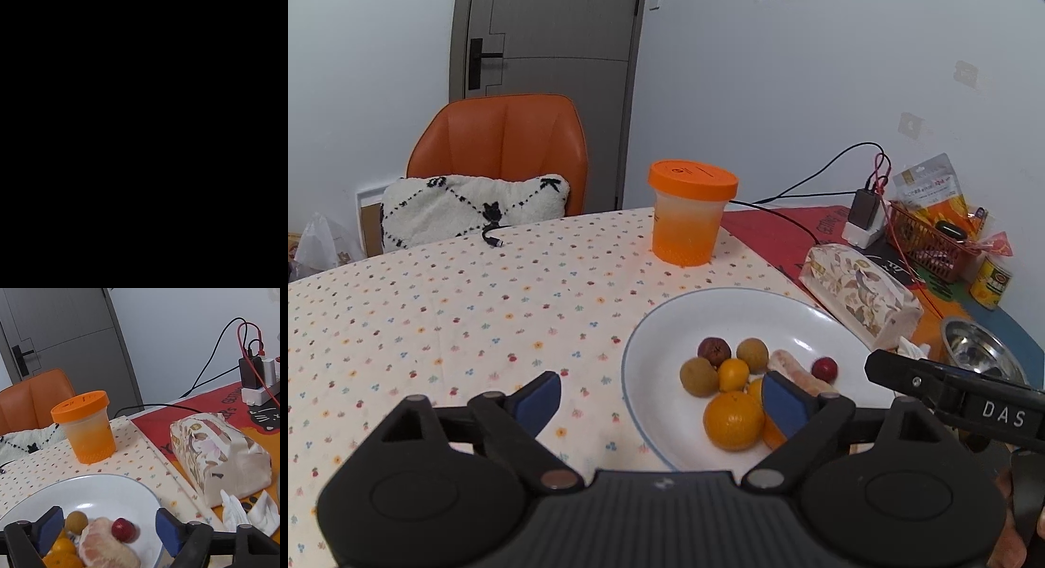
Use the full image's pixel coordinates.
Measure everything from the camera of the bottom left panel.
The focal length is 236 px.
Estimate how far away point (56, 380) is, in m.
0.866
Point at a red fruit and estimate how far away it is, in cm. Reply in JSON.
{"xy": [123, 529], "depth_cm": 21.0}
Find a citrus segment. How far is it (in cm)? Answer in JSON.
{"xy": [108, 549], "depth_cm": 19.8}
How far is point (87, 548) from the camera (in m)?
0.202
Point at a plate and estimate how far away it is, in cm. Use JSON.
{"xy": [101, 483], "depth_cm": 27.7}
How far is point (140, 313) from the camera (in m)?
1.173
